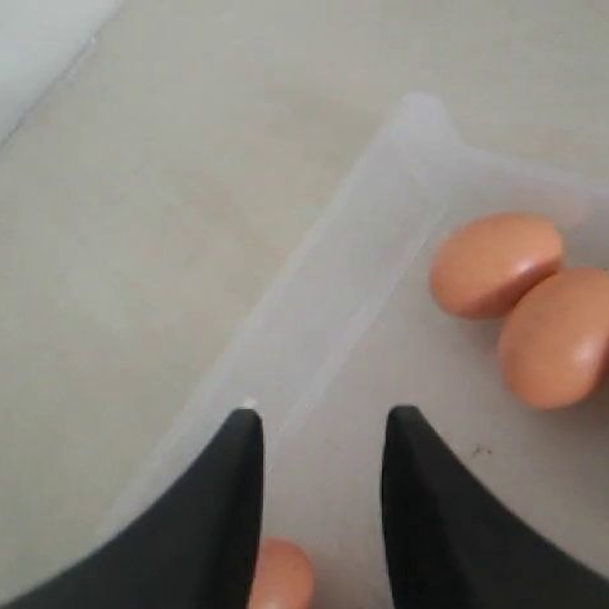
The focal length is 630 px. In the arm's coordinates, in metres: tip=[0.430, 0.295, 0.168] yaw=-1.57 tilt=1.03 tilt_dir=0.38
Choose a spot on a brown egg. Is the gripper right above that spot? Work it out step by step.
Brown egg: pixel (497, 257)
Spot straight below the gripper: (542, 575)
Gap right in the picture ≈ 0.013 m (as if seen from straight overhead; perspective puts the point's pixel left of the landing spot)
Gap up in the picture ≈ 0.113 m
Picture right, in the arm's axes = (cos(yaw), sin(yaw)) = (cos(-1.57), sin(-1.57)) = (0.001, -1.000)
Picture up, in the arm's axes = (-sin(yaw), cos(yaw)) = (1.000, 0.001)
Move = gap right × picture right + gap up × picture up = 0.013 × (0.001, -1.000) + 0.113 × (1.000, 0.001) = (0.113, -0.013) m
Target = tip + move = (0.430, 0.295) + (0.113, -0.013) = (0.543, 0.282) m
Distance to move = √(0.113² + (-0.013)²) = 0.114 m
Lined up (within 0.02 m)? 0.114 ≥ 0.02, so no
